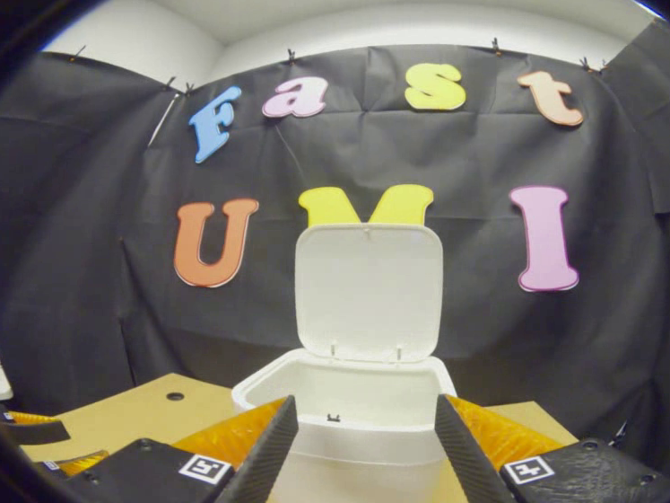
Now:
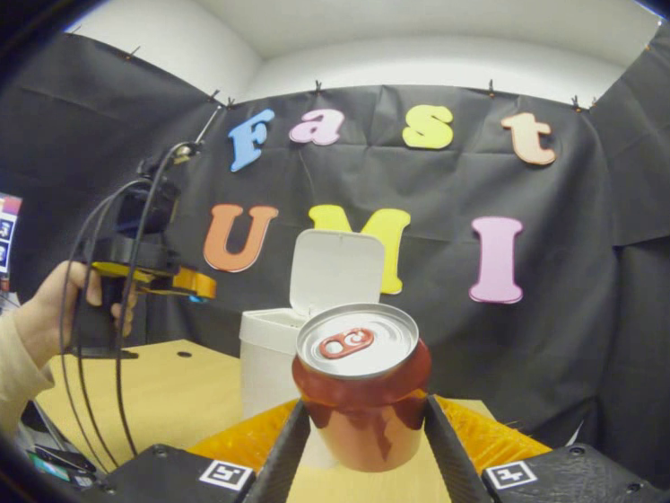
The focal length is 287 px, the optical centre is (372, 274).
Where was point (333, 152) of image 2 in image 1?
[319, 123]
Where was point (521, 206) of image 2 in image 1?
[558, 173]
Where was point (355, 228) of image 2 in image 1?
[362, 213]
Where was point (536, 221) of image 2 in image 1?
[579, 190]
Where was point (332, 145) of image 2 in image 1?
[317, 116]
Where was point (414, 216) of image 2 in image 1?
[437, 190]
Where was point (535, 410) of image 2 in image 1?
[593, 403]
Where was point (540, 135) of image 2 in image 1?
[562, 94]
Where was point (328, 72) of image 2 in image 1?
[302, 44]
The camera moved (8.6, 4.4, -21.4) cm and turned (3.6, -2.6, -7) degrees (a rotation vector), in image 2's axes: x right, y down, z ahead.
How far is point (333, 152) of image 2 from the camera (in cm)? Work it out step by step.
Same point in image 1: (319, 123)
Lens distortion: too large to triangulate
Depth ≈ 101.4 cm
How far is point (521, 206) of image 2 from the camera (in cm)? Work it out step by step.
Same point in image 1: (558, 173)
Lens distortion: too large to triangulate
Depth ≈ 82.1 cm
